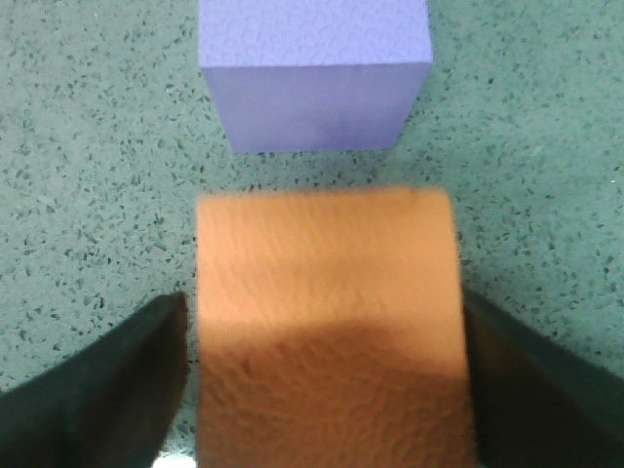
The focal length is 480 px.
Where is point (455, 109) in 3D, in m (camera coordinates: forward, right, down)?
(0.186, 0.055, -0.040)

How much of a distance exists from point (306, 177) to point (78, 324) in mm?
94

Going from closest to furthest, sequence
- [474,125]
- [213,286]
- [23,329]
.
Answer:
1. [213,286]
2. [23,329]
3. [474,125]

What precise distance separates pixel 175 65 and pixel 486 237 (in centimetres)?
13.5

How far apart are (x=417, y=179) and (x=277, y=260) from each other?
0.09 meters

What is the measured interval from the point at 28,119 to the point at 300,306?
142mm

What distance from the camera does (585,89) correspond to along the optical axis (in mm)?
189

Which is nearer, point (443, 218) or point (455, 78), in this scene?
point (443, 218)

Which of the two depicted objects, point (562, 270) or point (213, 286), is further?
point (562, 270)

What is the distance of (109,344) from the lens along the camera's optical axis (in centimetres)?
8.4

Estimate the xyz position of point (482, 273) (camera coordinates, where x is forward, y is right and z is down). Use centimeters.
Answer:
(17.0, 6.0, 2.2)

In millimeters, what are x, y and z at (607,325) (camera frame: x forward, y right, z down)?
(166, 101, 39)

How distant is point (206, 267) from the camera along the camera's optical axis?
10.9cm

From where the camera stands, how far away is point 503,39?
7.64 inches

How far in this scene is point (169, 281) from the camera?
6.60 inches

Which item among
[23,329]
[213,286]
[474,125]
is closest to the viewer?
[213,286]

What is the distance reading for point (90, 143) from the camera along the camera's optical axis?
180mm

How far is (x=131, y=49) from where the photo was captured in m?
0.19

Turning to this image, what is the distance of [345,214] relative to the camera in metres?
0.11

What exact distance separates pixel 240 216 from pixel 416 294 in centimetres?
4.4

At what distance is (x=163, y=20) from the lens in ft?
0.64

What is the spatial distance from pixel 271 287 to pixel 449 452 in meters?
0.05
